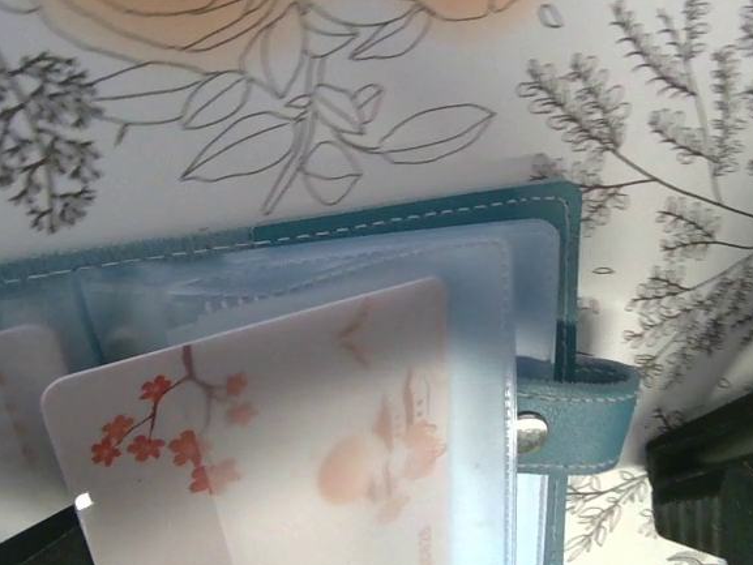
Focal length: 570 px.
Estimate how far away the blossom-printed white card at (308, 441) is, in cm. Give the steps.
Real size ≈ 5.8 cm
Edges: (55, 444), (447, 440)
Apparent size = sqrt((447 - 55)^2 + (444 - 440)^2) = 392 px
Depth = focal length * real size / apparent size = 570 * 5.8 / 392 = 8.4 cm
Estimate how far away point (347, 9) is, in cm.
8.2
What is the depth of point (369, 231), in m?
0.096
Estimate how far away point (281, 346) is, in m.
0.080
